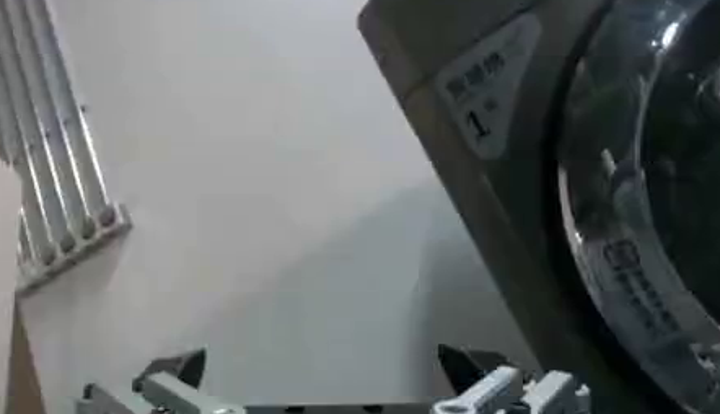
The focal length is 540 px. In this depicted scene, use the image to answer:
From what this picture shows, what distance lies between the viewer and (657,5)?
53.2 centimetres

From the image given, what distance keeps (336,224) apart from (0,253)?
87.5cm

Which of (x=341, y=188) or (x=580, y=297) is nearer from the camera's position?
(x=580, y=297)

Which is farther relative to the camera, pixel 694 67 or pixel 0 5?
pixel 0 5

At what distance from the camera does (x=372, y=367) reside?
134.9 cm

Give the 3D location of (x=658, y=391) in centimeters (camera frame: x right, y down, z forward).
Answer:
(26.0, 16.2, 49.1)

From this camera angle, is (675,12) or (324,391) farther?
(324,391)

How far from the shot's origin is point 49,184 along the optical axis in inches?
70.13

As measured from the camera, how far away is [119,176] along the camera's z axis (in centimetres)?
170.9

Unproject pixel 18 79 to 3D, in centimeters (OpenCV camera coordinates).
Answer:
(-129.7, -48.9, 193.2)

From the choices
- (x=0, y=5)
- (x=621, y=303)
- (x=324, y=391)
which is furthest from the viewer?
(x=0, y=5)

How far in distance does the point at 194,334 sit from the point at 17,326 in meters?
0.754

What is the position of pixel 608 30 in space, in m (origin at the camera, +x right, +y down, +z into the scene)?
(0.230, -0.165, 0.538)

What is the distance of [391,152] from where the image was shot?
1.429m

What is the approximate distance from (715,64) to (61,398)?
187.3cm

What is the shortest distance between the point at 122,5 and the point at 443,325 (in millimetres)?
1517

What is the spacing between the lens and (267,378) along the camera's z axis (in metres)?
1.430

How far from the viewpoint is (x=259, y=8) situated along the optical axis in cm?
164.1

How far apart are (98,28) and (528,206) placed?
5.908 feet

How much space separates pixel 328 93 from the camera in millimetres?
1517

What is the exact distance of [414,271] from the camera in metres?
1.356

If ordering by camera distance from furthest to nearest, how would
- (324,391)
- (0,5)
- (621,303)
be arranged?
(0,5)
(324,391)
(621,303)

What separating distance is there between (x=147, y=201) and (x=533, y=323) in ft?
4.539
